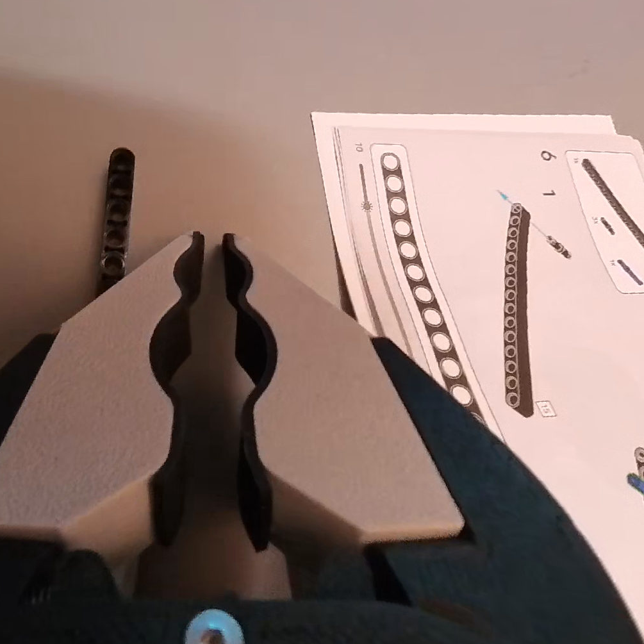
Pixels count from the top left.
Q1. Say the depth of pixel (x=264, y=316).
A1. Approx. 0.099 m.

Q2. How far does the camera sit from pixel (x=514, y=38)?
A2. Approx. 0.217 m.

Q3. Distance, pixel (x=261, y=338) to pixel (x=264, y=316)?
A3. Approx. 0.005 m.

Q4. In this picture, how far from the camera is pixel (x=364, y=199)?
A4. Approx. 0.175 m.

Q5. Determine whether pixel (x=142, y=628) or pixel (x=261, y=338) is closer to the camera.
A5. Pixel (x=142, y=628).

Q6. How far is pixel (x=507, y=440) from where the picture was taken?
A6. Approx. 0.153 m.

